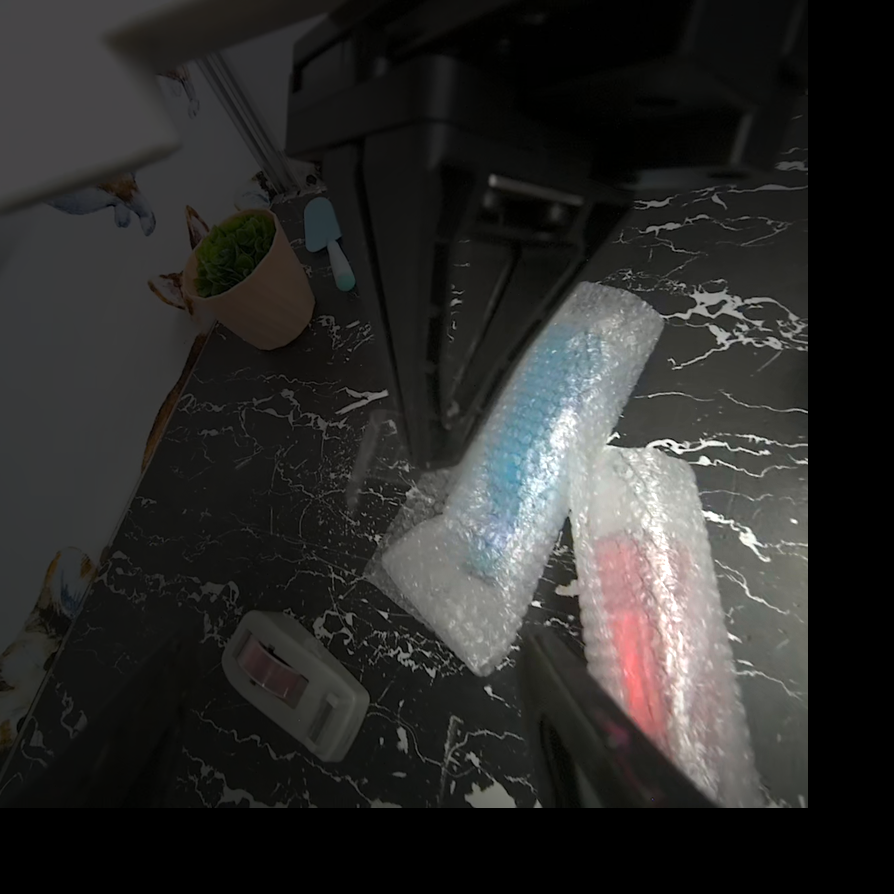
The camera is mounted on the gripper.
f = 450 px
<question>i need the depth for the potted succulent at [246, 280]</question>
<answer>49 cm.</answer>
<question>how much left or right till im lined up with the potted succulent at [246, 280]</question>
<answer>12 cm left.</answer>
